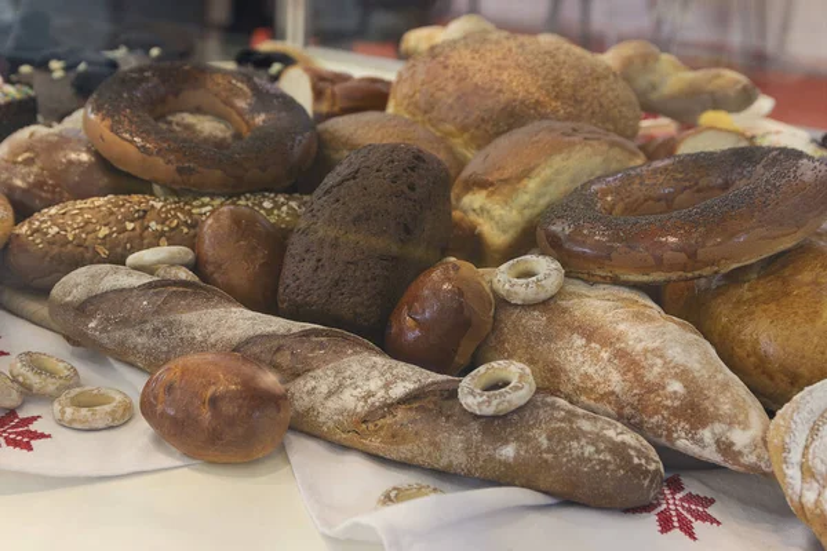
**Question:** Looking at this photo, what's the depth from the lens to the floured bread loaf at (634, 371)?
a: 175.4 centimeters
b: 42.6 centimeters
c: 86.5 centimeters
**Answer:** c

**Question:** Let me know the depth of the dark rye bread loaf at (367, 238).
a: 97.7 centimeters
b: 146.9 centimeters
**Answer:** a

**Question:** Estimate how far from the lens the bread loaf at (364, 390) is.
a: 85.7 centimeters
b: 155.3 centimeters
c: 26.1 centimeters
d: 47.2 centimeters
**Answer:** a

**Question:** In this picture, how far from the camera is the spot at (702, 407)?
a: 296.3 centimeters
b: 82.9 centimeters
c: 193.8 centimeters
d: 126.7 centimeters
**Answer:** b

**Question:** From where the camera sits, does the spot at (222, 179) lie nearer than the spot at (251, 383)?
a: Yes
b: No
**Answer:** b

